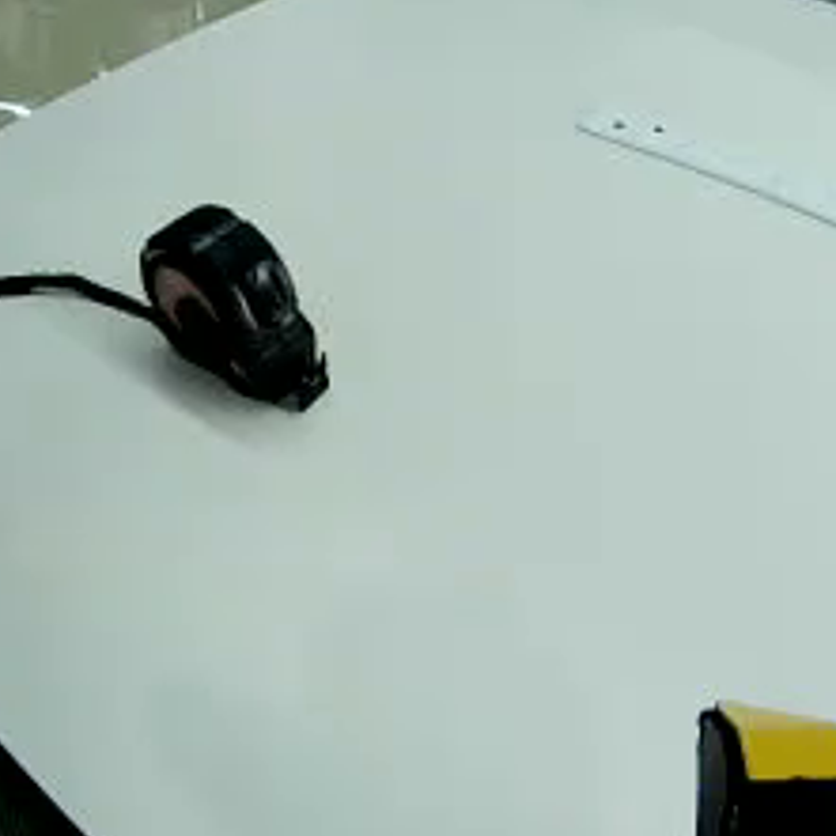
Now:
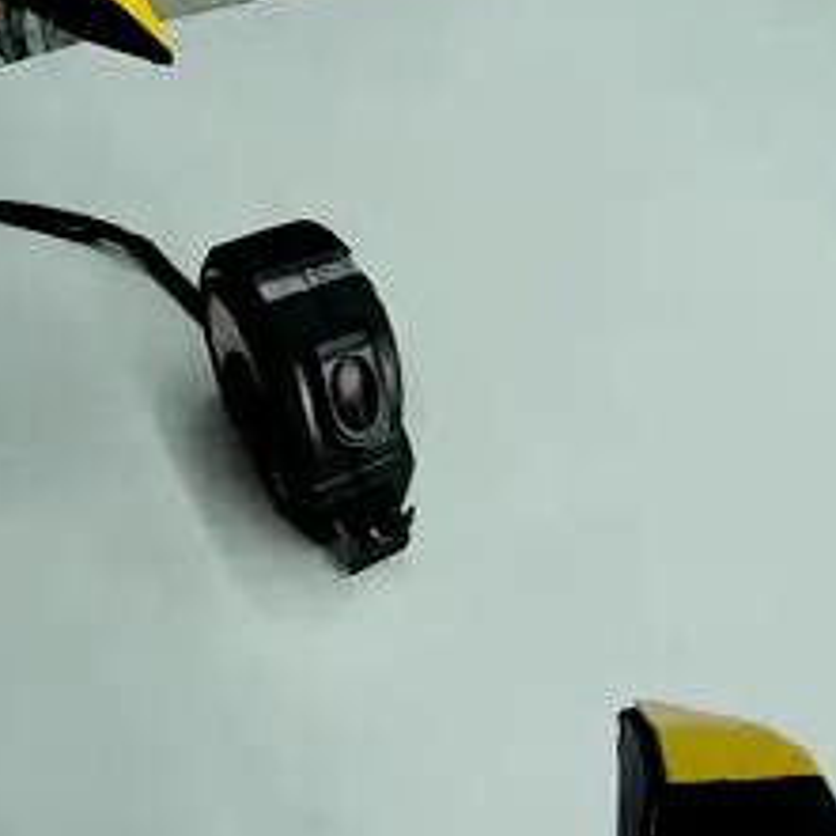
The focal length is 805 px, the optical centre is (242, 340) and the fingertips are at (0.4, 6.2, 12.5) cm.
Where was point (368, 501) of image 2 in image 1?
[294, 358]
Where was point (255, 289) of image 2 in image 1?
[188, 248]
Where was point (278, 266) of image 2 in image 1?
[196, 233]
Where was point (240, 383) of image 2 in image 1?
[194, 318]
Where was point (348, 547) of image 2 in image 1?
[293, 399]
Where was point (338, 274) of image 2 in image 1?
[233, 225]
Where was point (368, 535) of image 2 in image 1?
[302, 383]
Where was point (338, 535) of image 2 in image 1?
[285, 394]
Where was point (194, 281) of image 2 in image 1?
[130, 280]
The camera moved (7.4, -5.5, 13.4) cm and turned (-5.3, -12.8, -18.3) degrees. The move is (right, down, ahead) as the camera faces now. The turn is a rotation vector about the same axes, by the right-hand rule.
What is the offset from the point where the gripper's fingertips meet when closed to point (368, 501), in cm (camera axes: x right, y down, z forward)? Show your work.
Match in image 1: (294, 358)
Lens distortion: small
Without the rotation = (294, 358) rotated by (5.3, 12.8, 18.3) degrees = (481, 329)
Disparity in y = 329 - 501 = -172 px
Pixels from centre = 329 - 340 = -11 px
Depth = (focal length * move down - pixels from centre * move ahead) / disparity = (805 * (-5.5) - (-11) * 13.4) / (-172) = (-4427.5 - (-147.4)) / (-172) = -4280.1 / (-172) = 24.9 cm
Right of the camera: about 4.0 cm
Down from the camera: about 5.1 cm
Offset = (right, down, depth) - fingertips = (4.0, 5.1, 24.9) - (0.4, 6.2, 12.5) = (3.6, -1.1, 12.4) cm
Between the fingers? no
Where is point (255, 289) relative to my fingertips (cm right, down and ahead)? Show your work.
Match in image 1: (188, 248)
Lens distortion: small
Without the rotation = (188, 248) rotated by (5.3, 12.8, 18.3) degrees = (412, 187)
Disparity in x = 412 - 255 = 157 px
Pixels from centre = 412 - 242 = 170 px
Depth = (focal length * move right - pixels from centre * move ahead) / disparity = (805 * 7.4 - 170 * 13.4) / 157 = (5957 - 2278) / 157 = 3679 / 157 = 23.4 cm
Right of the camera = (x - centre x) * depth / focal length = (255 - 242) * 23.4 / 805 = 0.4 cm
Down from the camera = (y - centre y) * depth / focal length = (289 - 340) * 23.4 / 805 = -1.5 cm
Offset = (right, down, depth) - fingertips = (0.4, -1.5, 23.4) - (0.4, 6.2, 12.5) = (0.0, -7.7, 10.9) cm
Between the fingers? no
